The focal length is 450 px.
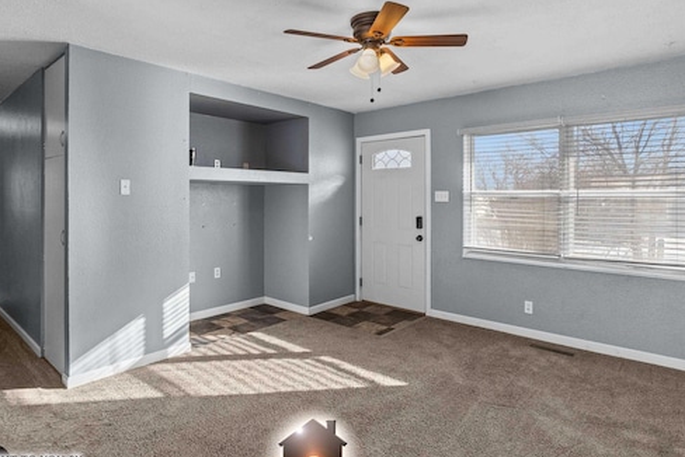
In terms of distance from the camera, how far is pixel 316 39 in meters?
3.01

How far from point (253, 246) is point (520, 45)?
3.65 m

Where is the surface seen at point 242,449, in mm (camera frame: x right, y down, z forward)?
(-543, 1180, 2438)

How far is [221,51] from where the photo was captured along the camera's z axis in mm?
3196

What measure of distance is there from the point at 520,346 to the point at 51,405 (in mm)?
3655

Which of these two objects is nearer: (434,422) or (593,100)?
(434,422)

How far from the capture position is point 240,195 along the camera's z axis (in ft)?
17.4

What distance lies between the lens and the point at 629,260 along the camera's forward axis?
12.4 feet

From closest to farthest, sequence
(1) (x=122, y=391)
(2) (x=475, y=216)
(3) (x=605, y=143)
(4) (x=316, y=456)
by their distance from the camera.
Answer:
(4) (x=316, y=456) → (1) (x=122, y=391) → (3) (x=605, y=143) → (2) (x=475, y=216)

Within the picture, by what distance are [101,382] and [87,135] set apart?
5.93 feet

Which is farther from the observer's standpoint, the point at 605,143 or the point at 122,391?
the point at 605,143

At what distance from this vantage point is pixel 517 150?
14.2 ft

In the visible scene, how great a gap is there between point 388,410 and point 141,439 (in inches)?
57.5

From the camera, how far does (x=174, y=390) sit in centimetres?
313

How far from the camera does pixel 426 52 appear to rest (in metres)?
3.27

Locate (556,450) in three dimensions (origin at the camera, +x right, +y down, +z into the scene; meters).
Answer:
(1.13, 1.18, 2.49)

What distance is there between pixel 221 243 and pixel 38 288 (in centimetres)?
185

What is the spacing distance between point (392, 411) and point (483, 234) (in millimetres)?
2372

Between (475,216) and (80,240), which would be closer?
(80,240)

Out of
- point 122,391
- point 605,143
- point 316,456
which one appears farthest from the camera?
point 605,143

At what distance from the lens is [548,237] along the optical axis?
421 centimetres

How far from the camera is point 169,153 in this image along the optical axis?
3.64m

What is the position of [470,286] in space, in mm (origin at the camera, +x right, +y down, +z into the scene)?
(1328, 596, 4734)
